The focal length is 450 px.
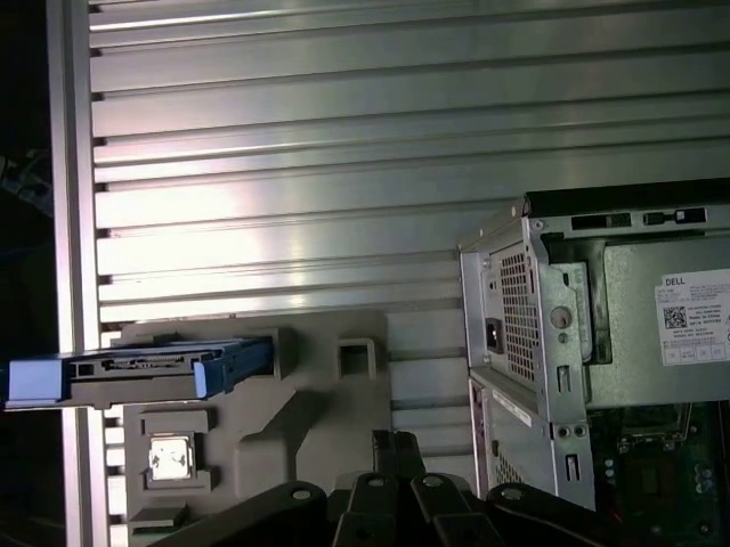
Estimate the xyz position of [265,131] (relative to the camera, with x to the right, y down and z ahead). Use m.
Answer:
(-0.085, -0.125, 0.381)

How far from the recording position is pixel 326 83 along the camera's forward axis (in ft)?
1.252

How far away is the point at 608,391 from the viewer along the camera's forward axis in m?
0.208

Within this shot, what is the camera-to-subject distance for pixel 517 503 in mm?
102

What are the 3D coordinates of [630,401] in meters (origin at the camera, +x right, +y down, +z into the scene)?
(0.124, 0.057, 0.208)

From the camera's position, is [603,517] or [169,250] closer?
[603,517]

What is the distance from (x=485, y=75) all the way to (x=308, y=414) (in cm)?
31.3

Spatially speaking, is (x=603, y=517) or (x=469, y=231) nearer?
(x=603, y=517)

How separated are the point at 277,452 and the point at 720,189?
24.1 centimetres

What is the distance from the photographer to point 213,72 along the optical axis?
38.5 centimetres

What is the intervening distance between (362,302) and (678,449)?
268 millimetres

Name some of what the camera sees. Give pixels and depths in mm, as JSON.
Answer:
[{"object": "disk", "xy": [149, 369], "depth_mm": 218}, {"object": "fixture", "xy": [332, 399], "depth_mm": 364}]

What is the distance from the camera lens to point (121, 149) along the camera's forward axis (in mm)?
384

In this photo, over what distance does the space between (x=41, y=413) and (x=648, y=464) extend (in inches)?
55.80

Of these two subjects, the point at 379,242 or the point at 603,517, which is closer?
the point at 603,517

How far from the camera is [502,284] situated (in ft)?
0.988

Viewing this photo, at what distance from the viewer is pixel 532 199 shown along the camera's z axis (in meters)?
0.201

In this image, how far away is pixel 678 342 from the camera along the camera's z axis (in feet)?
0.684
